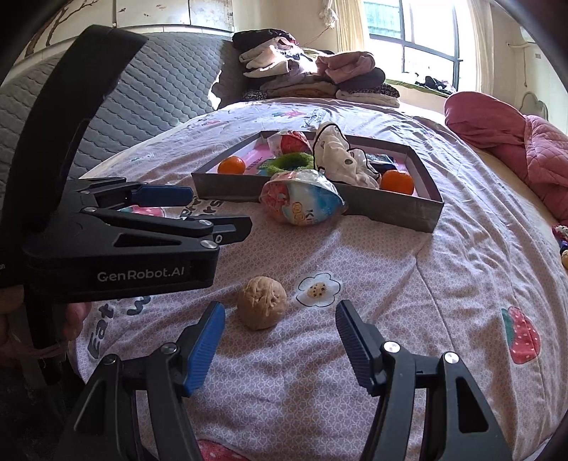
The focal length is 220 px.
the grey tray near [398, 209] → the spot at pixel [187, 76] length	116 centimeters
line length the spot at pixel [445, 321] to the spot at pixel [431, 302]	2 centimeters
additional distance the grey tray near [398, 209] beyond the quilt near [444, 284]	5 centimeters
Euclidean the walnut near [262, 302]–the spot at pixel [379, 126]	62 centimeters
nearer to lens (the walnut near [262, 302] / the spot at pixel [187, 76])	The walnut near [262, 302]
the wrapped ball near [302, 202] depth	18 centimeters
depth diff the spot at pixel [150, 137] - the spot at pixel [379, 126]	17 centimeters
